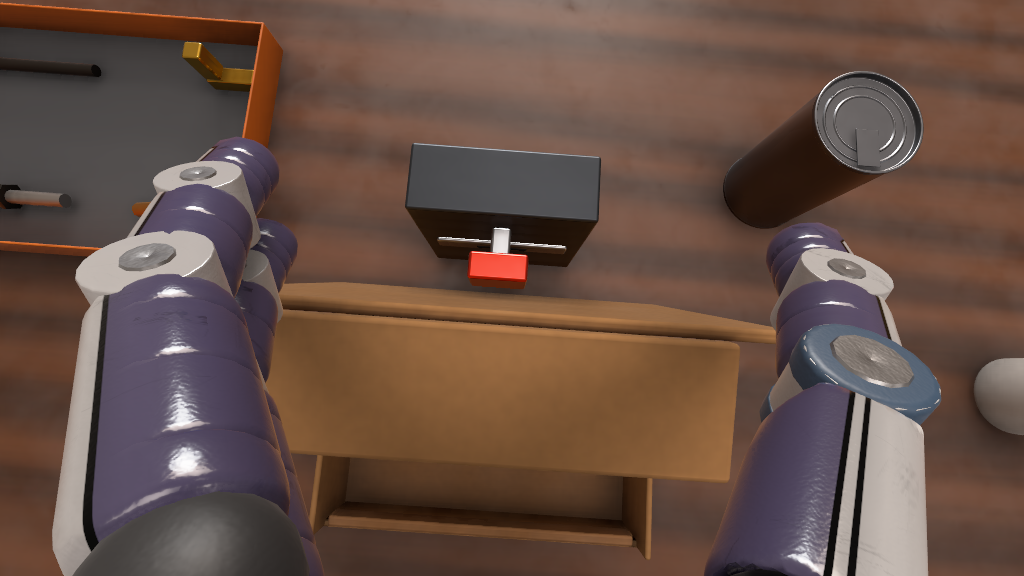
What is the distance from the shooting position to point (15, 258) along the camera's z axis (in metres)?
0.38

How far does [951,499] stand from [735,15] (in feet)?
1.47

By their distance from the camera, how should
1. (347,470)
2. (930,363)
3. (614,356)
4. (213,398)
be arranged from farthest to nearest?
(930,363), (347,470), (614,356), (213,398)

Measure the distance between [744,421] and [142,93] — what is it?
0.58m

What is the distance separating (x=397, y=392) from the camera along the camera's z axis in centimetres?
15.0

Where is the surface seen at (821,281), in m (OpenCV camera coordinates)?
(0.067, -0.001, 0.099)

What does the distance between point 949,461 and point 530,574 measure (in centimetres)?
34.6

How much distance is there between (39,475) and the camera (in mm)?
355

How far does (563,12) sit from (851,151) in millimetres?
273

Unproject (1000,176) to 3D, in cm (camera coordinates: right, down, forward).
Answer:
(43.2, -9.9, 40.6)

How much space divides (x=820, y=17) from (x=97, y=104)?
65.1 cm

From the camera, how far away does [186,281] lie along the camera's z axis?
0.07 meters

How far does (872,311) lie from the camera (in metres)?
0.09

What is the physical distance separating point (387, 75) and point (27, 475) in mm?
429

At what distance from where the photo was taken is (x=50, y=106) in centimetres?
39.4

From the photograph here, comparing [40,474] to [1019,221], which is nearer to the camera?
[40,474]

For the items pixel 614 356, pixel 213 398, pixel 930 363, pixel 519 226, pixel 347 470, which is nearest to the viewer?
pixel 213 398

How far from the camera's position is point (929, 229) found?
39.7cm

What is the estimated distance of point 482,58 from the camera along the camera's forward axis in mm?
415

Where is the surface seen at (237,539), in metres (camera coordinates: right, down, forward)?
(-0.024, 0.022, 0.039)

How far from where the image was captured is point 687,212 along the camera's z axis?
39.6 cm

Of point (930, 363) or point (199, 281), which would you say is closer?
point (199, 281)

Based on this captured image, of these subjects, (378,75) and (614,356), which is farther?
(378,75)
